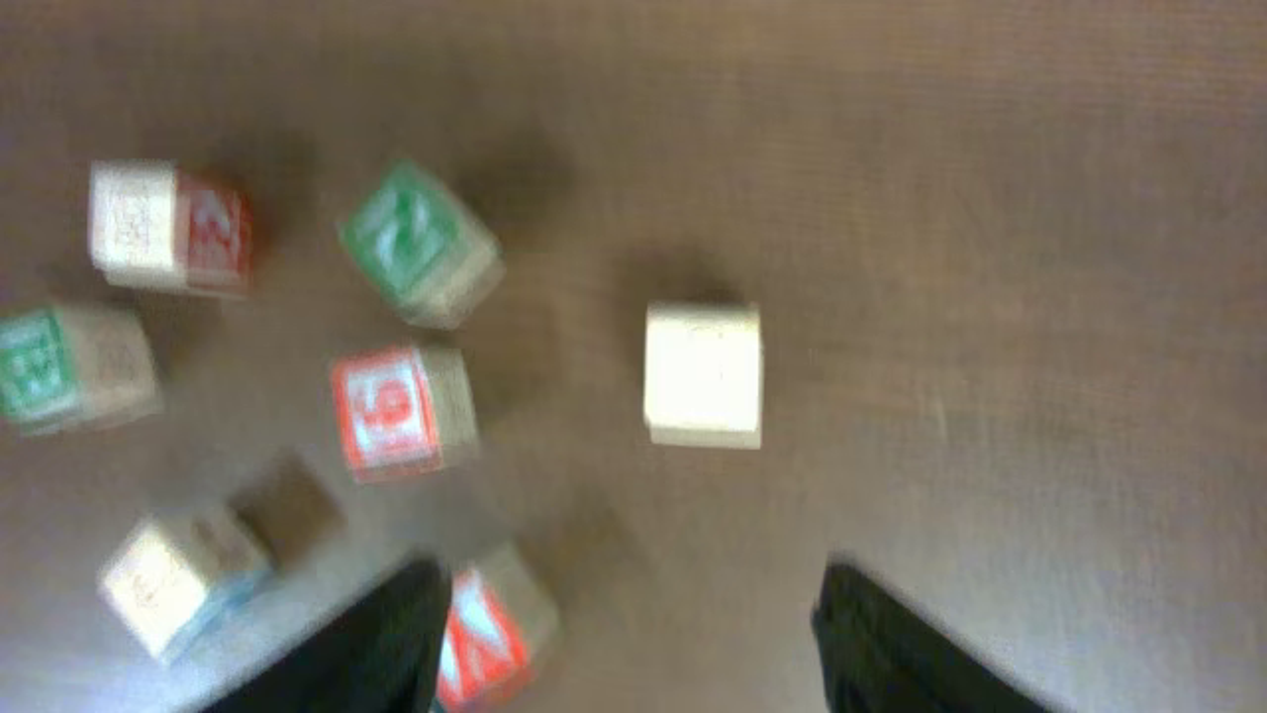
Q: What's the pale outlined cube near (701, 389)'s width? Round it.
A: 3 cm
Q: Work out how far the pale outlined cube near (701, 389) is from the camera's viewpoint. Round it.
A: 18 cm
